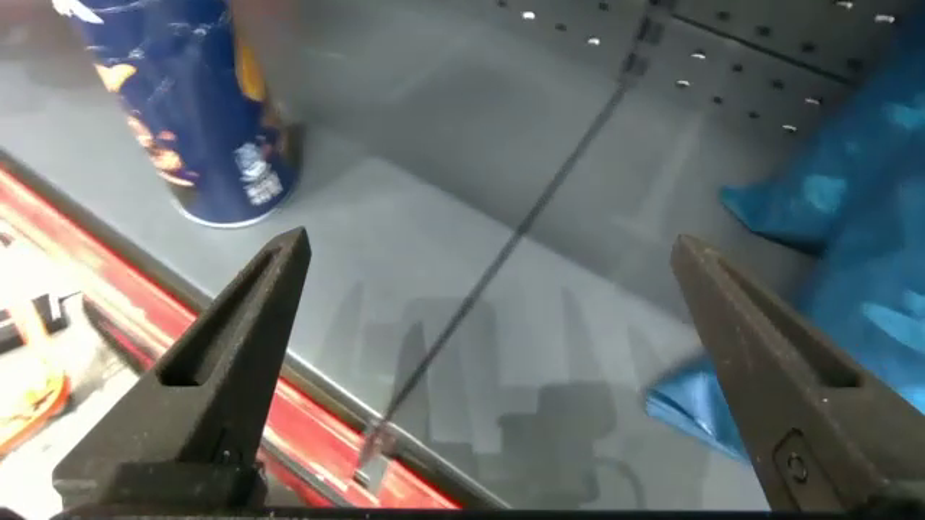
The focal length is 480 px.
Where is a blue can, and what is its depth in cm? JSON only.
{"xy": [178, 67], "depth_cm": 17.9}
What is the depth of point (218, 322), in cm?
9.2
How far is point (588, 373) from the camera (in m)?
0.240
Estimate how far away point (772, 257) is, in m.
0.289
